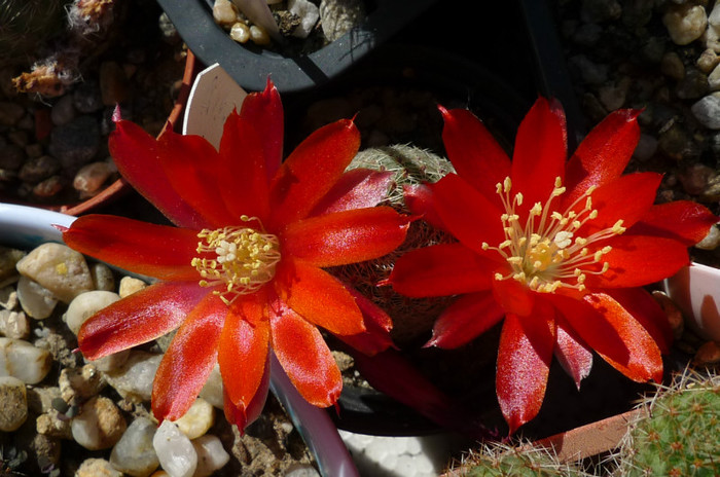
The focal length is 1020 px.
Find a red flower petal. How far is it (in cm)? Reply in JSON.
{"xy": [136, 246], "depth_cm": 12.7}
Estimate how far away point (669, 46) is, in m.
0.17
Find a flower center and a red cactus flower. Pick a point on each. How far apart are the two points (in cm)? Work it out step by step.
Flower center: at (551, 242), depth ~ 13.8 cm
Red cactus flower: at (242, 257), depth ~ 12.9 cm
Gap across the image ~ 4.1 cm
Depth gap = 13.8 - 12.9 = 0.9 cm
Straight-line distance = sqrt(gap across the image**2 + depth gap**2) = sqrt(4.1**2 + 0.9**2) = 4.2 cm
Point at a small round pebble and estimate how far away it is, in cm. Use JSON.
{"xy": [58, 270], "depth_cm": 16.3}
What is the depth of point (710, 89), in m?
0.17
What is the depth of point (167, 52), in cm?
18.1
